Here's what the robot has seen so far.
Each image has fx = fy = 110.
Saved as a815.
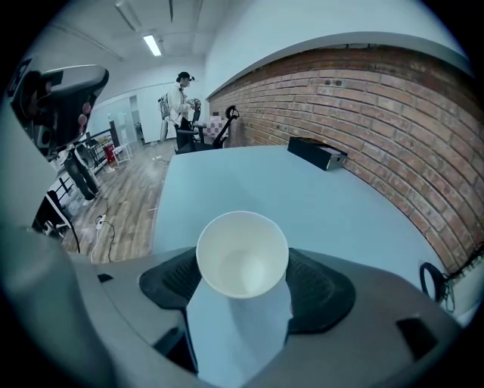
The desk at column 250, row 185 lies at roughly 32 cm from the camera.
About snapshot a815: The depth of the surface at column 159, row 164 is 207 cm.
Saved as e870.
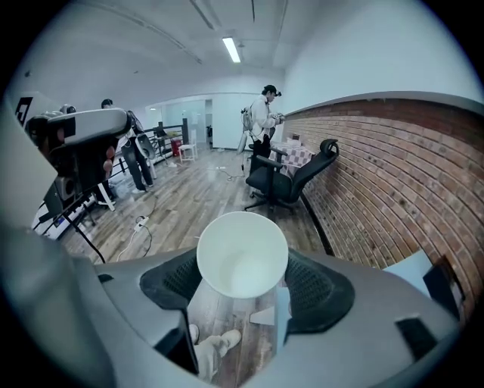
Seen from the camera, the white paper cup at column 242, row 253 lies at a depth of 9 cm.
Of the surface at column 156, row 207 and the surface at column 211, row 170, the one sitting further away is the surface at column 211, row 170.
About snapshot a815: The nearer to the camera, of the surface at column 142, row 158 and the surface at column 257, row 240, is the surface at column 257, row 240.
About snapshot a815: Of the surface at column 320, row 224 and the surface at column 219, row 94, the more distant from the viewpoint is the surface at column 219, row 94.
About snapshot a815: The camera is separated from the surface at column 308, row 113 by 59 cm.
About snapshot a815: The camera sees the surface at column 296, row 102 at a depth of 64 cm.
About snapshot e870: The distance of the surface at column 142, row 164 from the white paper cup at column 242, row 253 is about 233 cm.
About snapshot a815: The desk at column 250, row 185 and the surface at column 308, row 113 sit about 69 cm from each other.
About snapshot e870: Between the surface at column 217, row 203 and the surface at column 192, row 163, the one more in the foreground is the surface at column 217, row 203.
